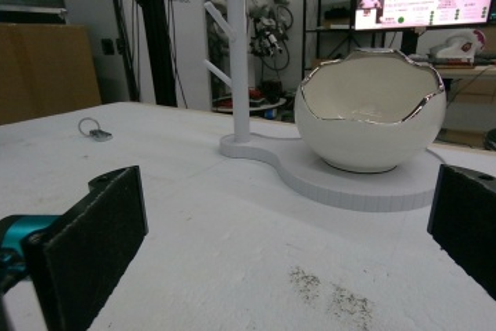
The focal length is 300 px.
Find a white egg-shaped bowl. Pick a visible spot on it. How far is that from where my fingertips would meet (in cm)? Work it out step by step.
Where the fingertips would meet: at (278, 182), depth ≈ 11.2 cm
White egg-shaped bowl: at (369, 109), depth ≈ 31.6 cm
Forward = object depth - fingertip depth = 31.6 - 11.2 = 20.4 cm
Right of the fingertips ≈ 11.3 cm
Down from the fingertips ≈ -6.5 cm
Straight-line distance = √(forward² + right² + down²) = √(20.4² + 11.3² + (-6.5)²) = 24.2 cm
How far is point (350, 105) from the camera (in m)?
0.322
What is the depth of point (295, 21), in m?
3.117
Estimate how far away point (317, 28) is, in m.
2.916
